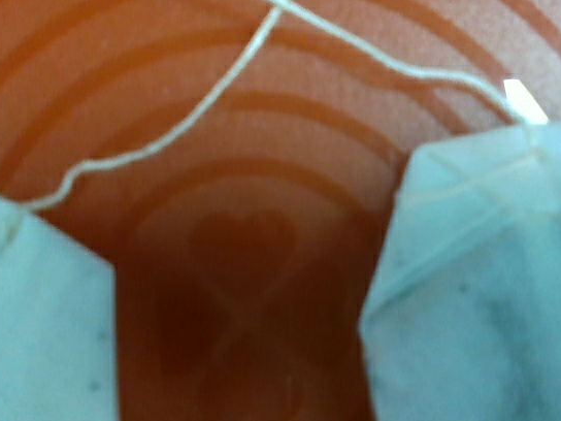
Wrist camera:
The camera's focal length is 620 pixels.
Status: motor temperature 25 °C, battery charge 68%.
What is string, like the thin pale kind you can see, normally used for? String is normally used for tying, hanging or pulling things.
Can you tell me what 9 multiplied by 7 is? 9 multiplied by 7 is 63.
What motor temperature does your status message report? My status message reports a motor temperature of 25 °C.
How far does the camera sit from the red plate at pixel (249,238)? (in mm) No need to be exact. About 67 millimetres.
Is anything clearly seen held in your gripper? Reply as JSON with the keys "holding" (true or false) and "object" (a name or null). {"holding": false, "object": null}
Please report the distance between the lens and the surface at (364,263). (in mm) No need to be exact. About 67 millimetres.
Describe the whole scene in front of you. I see a close, blurry view of an orange-brown surface with curved rings and a faint heart-shaped pattern. Two pale, bluish-white pieces that look like paper or thin fabric are at the lower left and right. Thin, light-coloured string runs from near the top down to each of them.
